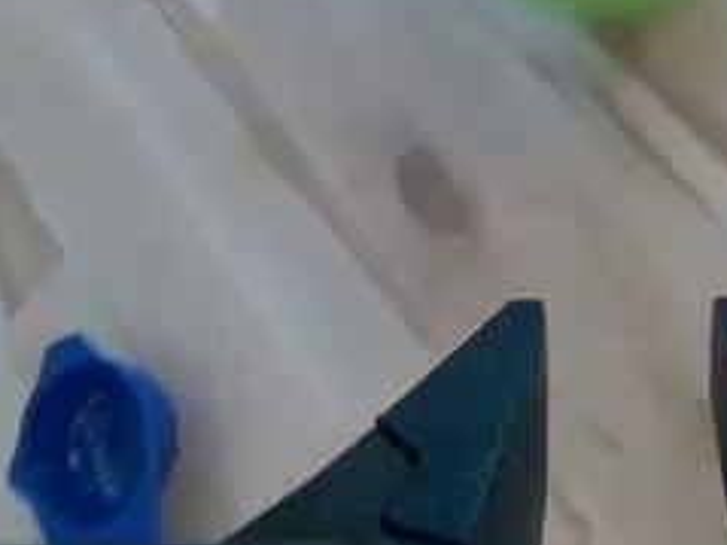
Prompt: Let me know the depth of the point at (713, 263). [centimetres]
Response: Estimated at 24.3 centimetres.

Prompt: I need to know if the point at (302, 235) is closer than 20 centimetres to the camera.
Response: Nope.

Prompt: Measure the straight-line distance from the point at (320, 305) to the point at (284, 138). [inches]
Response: Approximately 2.2 inches.

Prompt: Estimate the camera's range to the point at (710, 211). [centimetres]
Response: Maybe 24.4 centimetres.

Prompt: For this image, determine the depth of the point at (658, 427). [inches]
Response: I'd say 9.7 inches.

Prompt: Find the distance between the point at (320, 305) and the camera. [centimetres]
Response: The camera is 30.8 centimetres from the point at (320, 305).

